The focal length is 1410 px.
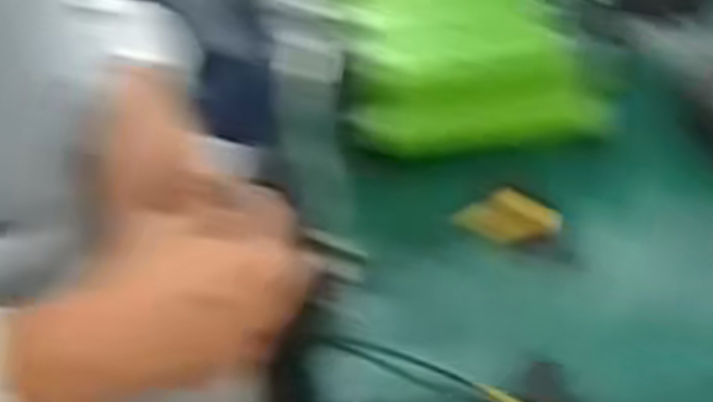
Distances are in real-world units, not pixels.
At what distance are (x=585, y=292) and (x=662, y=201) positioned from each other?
77 millimetres

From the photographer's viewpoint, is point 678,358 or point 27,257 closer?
point 678,358

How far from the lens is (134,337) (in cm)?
62.8

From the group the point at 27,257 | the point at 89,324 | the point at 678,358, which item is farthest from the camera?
the point at 27,257

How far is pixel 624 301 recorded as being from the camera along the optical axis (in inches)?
27.81

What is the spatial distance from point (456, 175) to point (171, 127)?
0.161m

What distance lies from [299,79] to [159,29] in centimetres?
13.2

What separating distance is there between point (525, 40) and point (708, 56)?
0.494 ft

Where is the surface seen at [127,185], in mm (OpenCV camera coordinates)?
(-124, -8, 775)

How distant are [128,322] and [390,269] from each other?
0.150 m

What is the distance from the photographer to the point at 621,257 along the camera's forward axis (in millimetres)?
728

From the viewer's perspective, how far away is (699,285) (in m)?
0.710

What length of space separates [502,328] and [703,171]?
0.158 meters

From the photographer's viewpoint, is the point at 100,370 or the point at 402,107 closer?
the point at 100,370

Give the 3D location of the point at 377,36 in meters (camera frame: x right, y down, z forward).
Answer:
(0.012, -0.089, 0.775)

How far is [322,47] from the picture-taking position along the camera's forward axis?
2.531ft

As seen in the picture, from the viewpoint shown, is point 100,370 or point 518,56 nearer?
point 100,370

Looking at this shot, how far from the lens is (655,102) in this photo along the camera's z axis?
80.8cm

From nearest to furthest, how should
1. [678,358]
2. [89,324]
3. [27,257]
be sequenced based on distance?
[89,324] → [678,358] → [27,257]

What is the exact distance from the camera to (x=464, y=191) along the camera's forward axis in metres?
0.759

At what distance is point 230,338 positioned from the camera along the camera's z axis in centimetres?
66.7

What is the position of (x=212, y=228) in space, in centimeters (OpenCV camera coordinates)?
(-6.8, 1.3, 67.5)

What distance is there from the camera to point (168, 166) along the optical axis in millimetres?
787
